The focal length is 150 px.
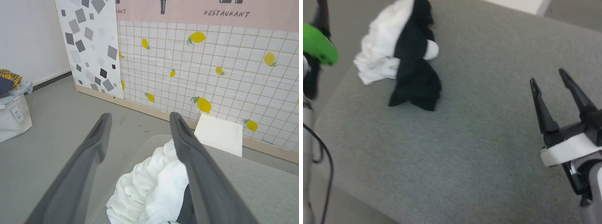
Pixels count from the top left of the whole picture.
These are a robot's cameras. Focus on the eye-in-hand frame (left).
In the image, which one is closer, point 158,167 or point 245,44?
point 158,167

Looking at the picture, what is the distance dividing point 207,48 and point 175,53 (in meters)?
0.161

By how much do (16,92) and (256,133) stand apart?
1435mm

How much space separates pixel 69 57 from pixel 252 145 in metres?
1.421

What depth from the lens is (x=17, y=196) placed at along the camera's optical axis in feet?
2.092

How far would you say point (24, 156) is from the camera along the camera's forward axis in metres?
0.814

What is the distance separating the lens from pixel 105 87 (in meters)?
1.193

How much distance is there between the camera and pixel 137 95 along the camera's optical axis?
1.095m

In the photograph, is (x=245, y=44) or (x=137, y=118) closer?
(x=245, y=44)

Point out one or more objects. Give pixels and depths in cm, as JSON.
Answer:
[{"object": "white folds", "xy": [147, 193], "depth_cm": 28.0}]

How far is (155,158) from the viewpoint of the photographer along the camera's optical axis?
1.088 feet

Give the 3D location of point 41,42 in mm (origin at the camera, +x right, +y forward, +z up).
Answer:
(-1031, 1320, 666)

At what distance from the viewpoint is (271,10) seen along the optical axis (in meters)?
0.588

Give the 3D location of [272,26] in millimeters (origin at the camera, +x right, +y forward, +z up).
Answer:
(483, 614, 337)

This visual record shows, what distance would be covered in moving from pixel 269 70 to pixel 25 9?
5.718 feet

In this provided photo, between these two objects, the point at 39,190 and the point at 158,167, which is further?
the point at 39,190

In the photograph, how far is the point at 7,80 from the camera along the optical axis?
79.6 cm

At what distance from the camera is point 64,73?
1.656 meters
